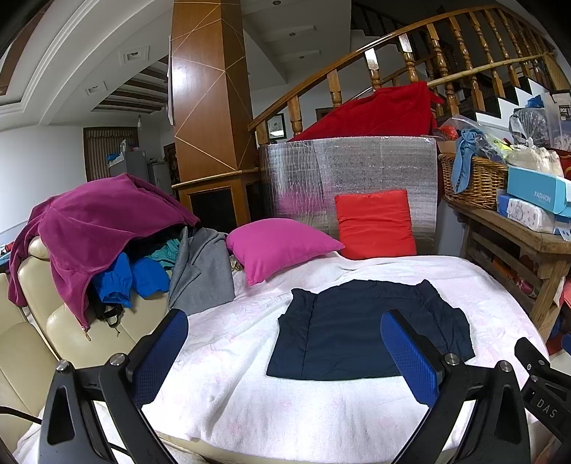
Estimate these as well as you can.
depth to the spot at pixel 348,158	115.3cm
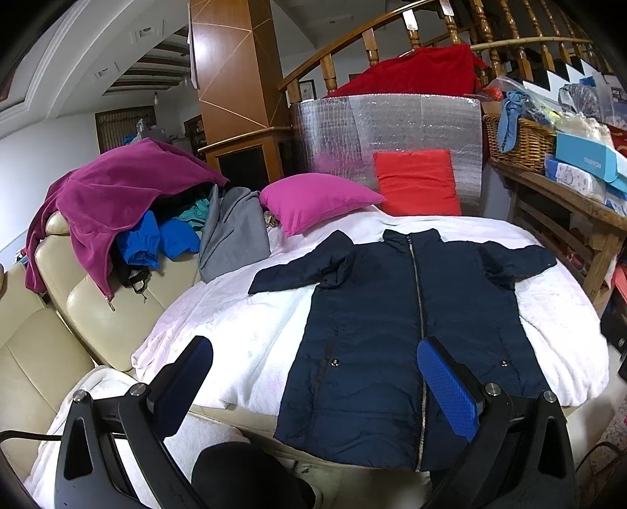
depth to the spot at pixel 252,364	42.2cm
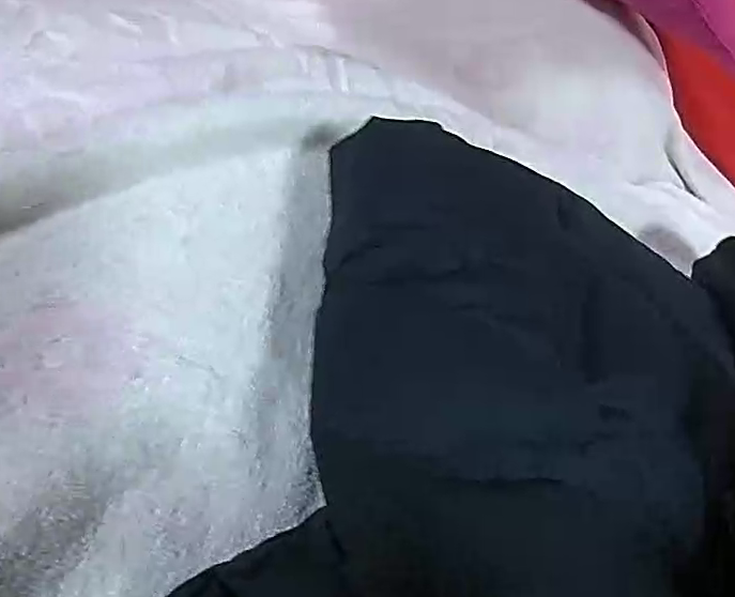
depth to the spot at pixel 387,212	18.8cm
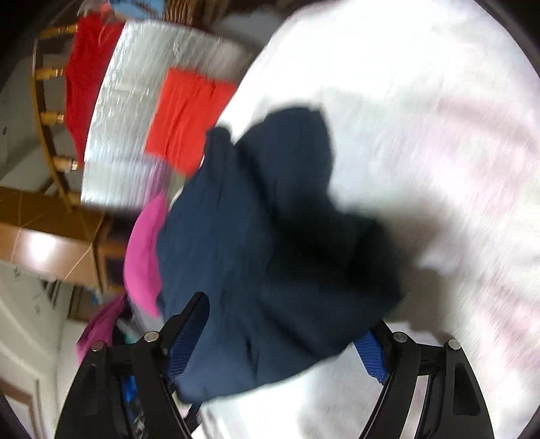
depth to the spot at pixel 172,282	26.2cm
